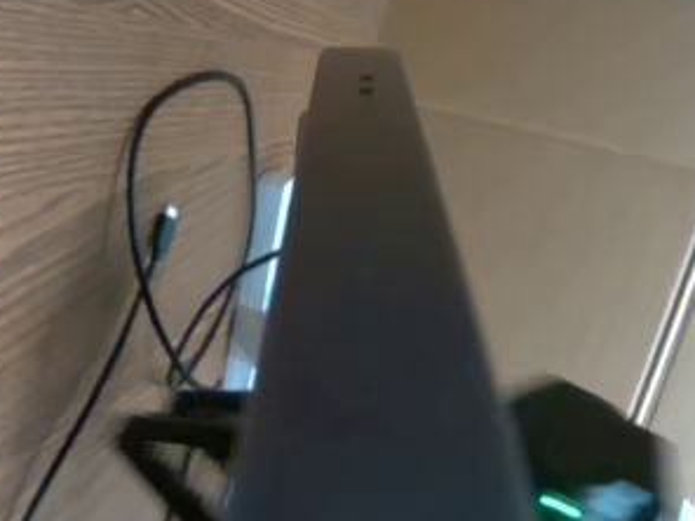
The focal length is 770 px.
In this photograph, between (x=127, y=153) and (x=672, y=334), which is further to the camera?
(x=672, y=334)

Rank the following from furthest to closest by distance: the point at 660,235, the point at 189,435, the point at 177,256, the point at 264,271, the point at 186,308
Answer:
the point at 660,235 > the point at 264,271 > the point at 186,308 > the point at 177,256 > the point at 189,435

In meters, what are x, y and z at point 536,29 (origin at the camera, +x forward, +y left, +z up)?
(0.914, -0.220, 0.271)

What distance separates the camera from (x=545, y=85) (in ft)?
3.03

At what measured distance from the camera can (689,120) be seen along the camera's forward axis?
35.47 inches

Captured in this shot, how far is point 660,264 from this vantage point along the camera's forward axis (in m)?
0.94

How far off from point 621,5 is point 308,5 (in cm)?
45.5

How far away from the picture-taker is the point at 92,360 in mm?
390

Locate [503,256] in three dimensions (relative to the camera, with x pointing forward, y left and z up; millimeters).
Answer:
(977, -195, 4)

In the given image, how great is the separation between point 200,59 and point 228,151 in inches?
3.73

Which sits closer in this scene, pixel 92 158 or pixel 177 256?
pixel 92 158

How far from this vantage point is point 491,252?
97.8 cm

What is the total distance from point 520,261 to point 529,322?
0.08 meters

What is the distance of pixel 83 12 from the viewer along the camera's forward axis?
30.3 cm

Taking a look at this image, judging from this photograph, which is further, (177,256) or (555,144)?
(555,144)

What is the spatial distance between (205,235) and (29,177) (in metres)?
0.22

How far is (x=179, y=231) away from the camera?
18.24 inches

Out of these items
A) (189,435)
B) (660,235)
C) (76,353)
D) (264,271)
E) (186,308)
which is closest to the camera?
(189,435)

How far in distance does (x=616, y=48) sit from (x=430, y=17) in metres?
0.22

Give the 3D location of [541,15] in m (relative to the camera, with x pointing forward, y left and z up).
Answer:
(0.910, -0.225, 0.286)

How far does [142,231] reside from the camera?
0.41 meters

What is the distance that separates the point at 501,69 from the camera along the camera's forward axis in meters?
0.93

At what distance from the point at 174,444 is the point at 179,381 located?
0.609ft
